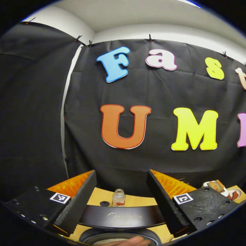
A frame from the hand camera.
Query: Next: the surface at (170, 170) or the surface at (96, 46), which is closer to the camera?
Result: the surface at (170, 170)
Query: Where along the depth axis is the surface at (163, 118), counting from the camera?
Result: approx. 59.5 centimetres
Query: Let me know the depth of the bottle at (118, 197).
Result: approx. 40.3 centimetres
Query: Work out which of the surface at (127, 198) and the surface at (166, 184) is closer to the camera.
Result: the surface at (166, 184)
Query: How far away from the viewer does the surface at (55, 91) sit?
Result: approx. 66.4 centimetres
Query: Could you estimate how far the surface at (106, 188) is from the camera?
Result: approx. 65.4 centimetres
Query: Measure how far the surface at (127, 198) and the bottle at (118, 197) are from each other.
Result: approx. 18.4 centimetres
